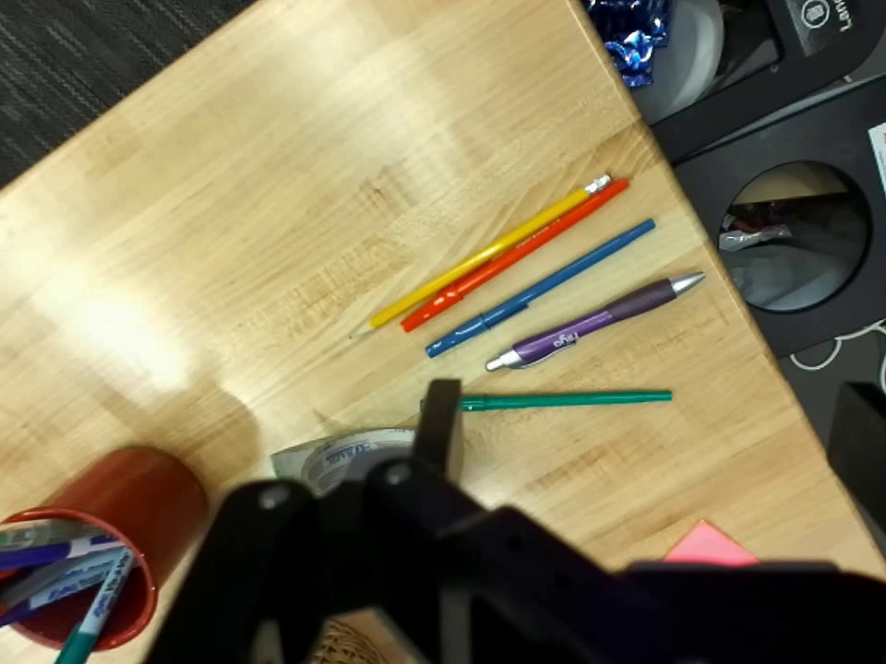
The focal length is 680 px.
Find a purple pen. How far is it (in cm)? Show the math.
Pixel: (657, 293)
Opposite edges: (486, 370), (703, 274)
Apparent span = sqrt((703 - 486)**2 + (370 - 274)**2) = 237 px
Physical span ~ 13.7 cm
Depth = focal length * physical span / apparent span = 680 * 13.7 / 237 = 39.3 cm
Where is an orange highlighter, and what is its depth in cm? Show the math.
Pixel: (460, 287)
Opposite edges: (402, 327), (625, 179)
Apparent span = sqrt((625 - 402)**2 + (327 - 179)**2) = 268 px
Physical span ~ 15.2 cm
Depth = focal length * physical span / apparent span = 680 * 15.2 / 268 = 38.6 cm
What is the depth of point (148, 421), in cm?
41.7
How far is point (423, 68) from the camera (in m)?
0.36
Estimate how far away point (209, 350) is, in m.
0.40
